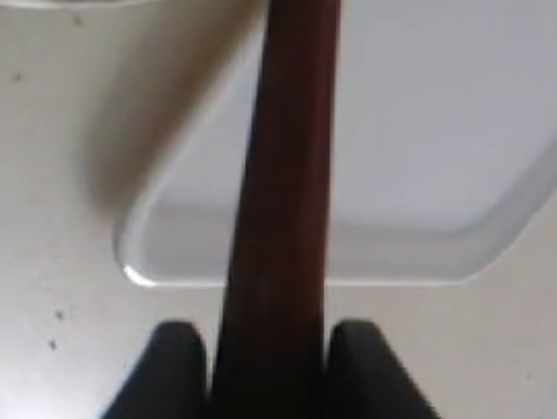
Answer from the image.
Depth of the spot at pixel column 434, row 58 from the viewer in m? Reply in plain English.
I'd say 0.315 m.
the depth at the spot at pixel column 549, row 285 in m? Reply in plain English.
The spot at pixel column 549, row 285 sits about 0.596 m away.
0.7 m: is the spot at pixel column 166, row 211 farther than that from the camera? Answer yes or no.
no
How much distance separates the camera from the spot at pixel column 407, row 112 in m? Reply in plain English.
0.327 m from the camera.
Give me the depth of the spot at pixel column 405, row 110. Use m. Reply in plain English.
I'd estimate 0.325 m.
the depth at the spot at pixel column 97, row 91 in m? Reply in plain English.
About 0.223 m.
Find the depth of the spot at pixel column 40, row 345. Use m. Reply in plain English.
0.278 m or so.
